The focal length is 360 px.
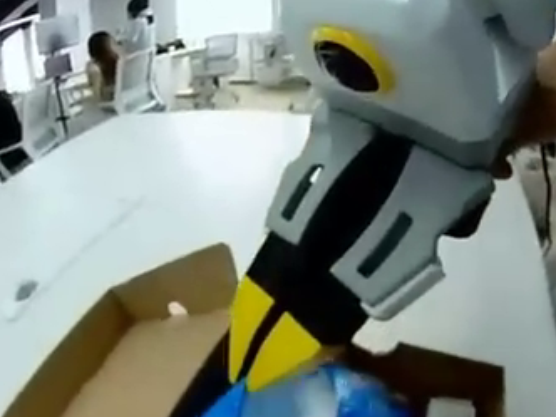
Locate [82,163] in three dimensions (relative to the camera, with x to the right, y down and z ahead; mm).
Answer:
(-472, -125, 758)

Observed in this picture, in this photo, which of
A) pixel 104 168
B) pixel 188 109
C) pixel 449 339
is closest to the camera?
pixel 449 339

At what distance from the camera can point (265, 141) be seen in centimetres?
70.9

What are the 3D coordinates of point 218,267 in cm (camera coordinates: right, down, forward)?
(-3.8, 3.6, 21.8)

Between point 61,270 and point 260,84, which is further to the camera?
point 260,84

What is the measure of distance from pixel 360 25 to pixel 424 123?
3.9 cm

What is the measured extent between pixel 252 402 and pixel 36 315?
35.4cm

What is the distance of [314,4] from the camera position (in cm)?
9.0

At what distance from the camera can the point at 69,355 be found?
23.8cm

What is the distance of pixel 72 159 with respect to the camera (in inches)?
31.39

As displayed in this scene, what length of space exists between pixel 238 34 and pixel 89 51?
2.146m

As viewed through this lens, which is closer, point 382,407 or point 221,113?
point 382,407

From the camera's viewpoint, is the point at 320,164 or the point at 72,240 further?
the point at 72,240

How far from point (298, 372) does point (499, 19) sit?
0.145 meters

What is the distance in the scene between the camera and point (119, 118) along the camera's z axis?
1.091 metres

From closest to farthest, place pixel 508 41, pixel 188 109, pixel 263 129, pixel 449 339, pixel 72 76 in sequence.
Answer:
pixel 508 41, pixel 449 339, pixel 263 129, pixel 72 76, pixel 188 109

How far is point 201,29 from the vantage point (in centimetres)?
464.9

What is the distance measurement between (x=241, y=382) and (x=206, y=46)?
4621 millimetres

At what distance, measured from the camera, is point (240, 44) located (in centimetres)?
439.9

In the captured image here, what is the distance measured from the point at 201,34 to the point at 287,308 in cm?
537.9

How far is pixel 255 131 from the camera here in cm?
77.5

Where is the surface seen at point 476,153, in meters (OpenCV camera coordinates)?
(0.063, -0.020, 0.101)

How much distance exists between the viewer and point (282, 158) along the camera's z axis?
0.628 meters
